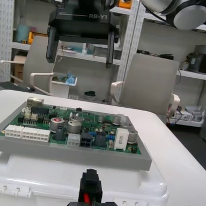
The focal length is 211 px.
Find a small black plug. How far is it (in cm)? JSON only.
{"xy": [91, 183], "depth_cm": 12.5}
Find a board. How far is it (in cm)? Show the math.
Location: (73, 131)
Edges: (1, 122), (143, 145)
Span in pixels = √((143 − 1)² + (145 − 122)²) = 144 px
Physical span ≈ 19.5 cm
Depth = focal length × physical span / span in pixels = 211 × 19.5 / 144 = 28.6 cm
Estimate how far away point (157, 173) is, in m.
0.286
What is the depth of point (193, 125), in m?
2.948
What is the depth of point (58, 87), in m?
2.506
